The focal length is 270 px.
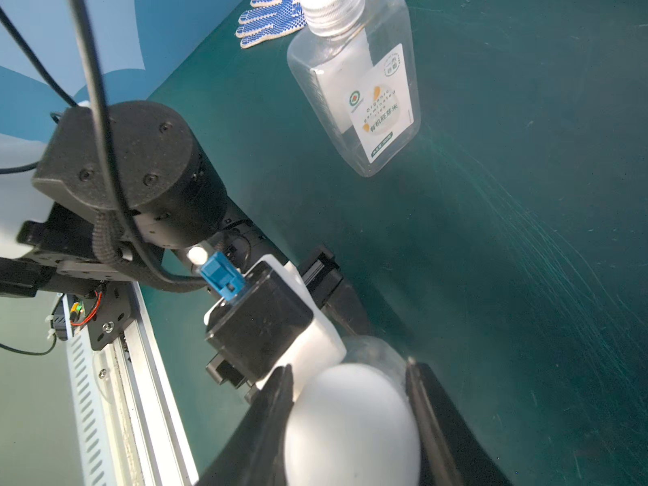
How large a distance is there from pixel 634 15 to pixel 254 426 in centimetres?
44.1

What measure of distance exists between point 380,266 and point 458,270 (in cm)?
7.1

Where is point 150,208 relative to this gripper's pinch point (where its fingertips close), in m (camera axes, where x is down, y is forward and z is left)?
(-0.062, 0.045, 0.094)

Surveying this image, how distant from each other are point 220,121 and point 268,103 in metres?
0.087

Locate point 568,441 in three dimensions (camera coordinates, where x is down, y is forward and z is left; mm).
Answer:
(126, 182, -167)

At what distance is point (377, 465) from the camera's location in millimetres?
71

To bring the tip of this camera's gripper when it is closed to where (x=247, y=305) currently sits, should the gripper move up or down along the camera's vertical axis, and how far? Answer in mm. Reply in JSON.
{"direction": "up", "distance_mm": 24}

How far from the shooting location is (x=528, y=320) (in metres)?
0.209

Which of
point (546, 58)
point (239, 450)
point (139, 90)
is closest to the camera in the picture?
point (239, 450)

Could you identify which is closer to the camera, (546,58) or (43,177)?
(43,177)

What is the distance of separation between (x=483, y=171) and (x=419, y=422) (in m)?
0.244

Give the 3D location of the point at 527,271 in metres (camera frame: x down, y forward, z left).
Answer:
(0.022, 0.218, -0.170)

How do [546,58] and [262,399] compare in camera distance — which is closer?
[262,399]

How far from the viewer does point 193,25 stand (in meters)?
0.519

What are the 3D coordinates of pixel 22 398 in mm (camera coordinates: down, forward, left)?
(194, 405, 402)

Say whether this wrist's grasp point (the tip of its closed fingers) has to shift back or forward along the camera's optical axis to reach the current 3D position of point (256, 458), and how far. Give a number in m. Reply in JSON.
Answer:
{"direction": "back", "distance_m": 0.033}

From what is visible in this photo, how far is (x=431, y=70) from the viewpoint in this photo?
0.310 m

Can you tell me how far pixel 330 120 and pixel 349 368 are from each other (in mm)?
195

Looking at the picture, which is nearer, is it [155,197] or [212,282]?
[212,282]

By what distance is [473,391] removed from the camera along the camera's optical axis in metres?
0.211

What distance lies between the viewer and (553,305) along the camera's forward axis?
0.671 feet

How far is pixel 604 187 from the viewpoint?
21.1 cm

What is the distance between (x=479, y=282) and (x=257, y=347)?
0.661 ft

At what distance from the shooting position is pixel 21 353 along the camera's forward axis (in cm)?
43.6

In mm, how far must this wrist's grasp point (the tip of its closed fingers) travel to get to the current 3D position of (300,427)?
25

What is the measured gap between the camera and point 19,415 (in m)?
0.398

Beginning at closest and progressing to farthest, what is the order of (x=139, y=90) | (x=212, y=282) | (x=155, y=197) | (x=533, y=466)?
1. (x=212, y=282)
2. (x=155, y=197)
3. (x=533, y=466)
4. (x=139, y=90)
